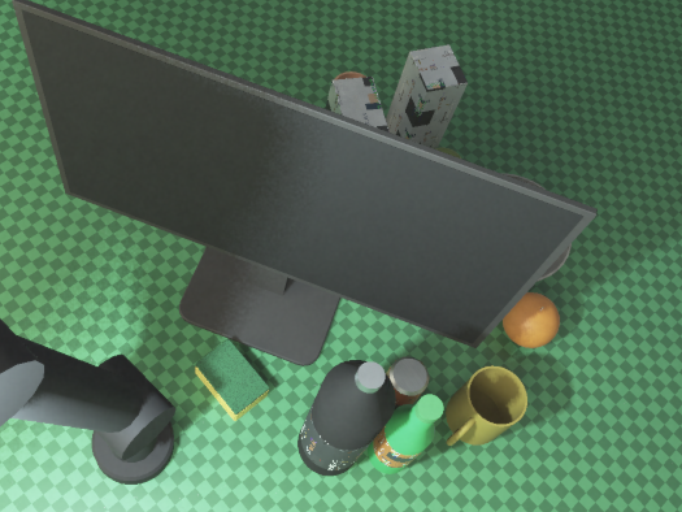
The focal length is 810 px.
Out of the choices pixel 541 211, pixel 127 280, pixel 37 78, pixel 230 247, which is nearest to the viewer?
pixel 541 211

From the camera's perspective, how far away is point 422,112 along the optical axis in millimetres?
1238

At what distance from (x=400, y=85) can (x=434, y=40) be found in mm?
271

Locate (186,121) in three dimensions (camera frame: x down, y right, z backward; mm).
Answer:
(-148, -170, -879)

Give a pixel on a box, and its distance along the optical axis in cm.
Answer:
(426, 95), 119.8 cm

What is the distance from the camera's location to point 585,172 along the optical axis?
4.655 feet

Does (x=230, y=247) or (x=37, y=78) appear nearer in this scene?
(x=37, y=78)

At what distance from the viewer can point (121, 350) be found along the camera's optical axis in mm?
1146

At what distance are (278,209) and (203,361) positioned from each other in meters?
0.273

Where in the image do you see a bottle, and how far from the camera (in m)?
(405, 434), 0.991 m

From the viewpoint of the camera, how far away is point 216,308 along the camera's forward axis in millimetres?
1186

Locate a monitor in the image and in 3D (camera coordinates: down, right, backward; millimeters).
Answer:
(286,195), at (-71, -64, -944)

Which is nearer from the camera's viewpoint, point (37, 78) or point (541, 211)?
point (541, 211)

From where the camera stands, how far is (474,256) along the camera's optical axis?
3.035ft

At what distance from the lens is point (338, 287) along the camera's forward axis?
3.626 feet

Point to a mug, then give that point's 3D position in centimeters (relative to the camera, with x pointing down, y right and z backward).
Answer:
(490, 402), at (21.4, 21.9, -119.8)

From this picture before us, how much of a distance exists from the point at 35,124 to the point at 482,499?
897 millimetres

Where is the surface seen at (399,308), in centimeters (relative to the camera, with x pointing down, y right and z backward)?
(7.1, 7.9, -109.9)

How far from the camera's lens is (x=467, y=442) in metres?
1.166

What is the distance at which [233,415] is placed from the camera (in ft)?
3.639

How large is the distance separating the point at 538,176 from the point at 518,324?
1.057ft
